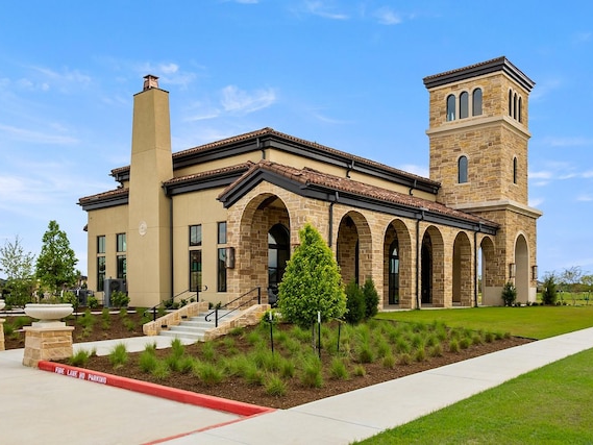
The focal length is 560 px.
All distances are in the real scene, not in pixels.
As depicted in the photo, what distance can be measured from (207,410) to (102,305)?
2085cm

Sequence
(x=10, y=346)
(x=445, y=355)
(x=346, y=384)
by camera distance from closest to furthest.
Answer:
(x=346, y=384)
(x=445, y=355)
(x=10, y=346)

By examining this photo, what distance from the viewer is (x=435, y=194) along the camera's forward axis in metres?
34.4

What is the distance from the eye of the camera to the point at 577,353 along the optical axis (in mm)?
13473

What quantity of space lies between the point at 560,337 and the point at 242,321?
9.83 meters

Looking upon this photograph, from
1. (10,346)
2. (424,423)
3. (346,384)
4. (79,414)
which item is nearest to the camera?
(424,423)

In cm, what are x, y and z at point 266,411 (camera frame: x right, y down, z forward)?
(-43, 269, 805)

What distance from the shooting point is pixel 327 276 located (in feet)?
46.3

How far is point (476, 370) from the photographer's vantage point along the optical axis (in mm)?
11428

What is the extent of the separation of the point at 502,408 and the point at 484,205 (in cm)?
2625

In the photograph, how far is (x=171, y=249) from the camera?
2556 centimetres

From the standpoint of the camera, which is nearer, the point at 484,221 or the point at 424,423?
the point at 424,423

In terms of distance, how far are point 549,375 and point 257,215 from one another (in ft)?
44.1

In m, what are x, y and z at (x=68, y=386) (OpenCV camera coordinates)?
(-4.24, 3.04, 10.56)

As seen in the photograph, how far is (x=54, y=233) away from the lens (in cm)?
2196

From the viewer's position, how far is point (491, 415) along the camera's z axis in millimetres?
7456

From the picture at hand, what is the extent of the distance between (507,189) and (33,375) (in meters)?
28.0

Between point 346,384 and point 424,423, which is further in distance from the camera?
point 346,384

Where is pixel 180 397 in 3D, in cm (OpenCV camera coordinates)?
(-187, 283, 915)

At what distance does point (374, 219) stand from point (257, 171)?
207 inches

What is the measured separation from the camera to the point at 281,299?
573 inches

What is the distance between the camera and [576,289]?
189 ft
